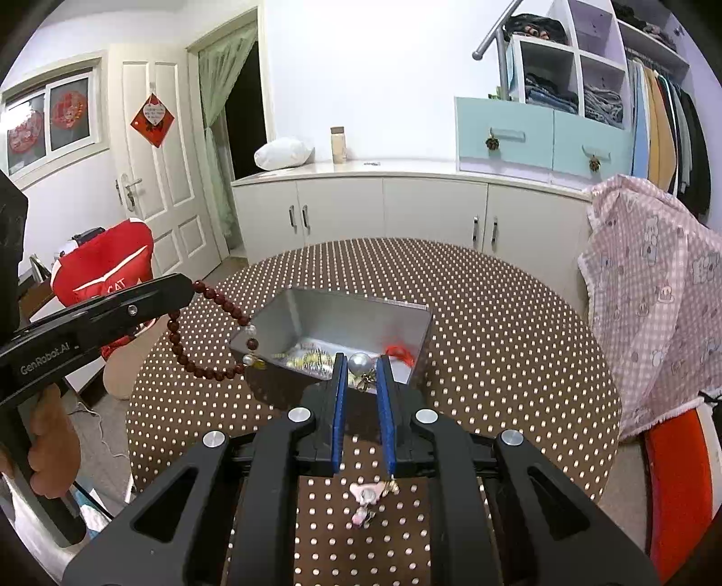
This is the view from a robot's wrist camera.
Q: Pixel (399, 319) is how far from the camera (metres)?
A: 0.235 m.
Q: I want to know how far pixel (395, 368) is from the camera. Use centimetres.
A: 24.7 cm.
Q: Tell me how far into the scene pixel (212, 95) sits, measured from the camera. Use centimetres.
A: 154.1 cm.
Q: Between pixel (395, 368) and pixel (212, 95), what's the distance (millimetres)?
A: 2395 mm.
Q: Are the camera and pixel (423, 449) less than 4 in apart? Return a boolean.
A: True
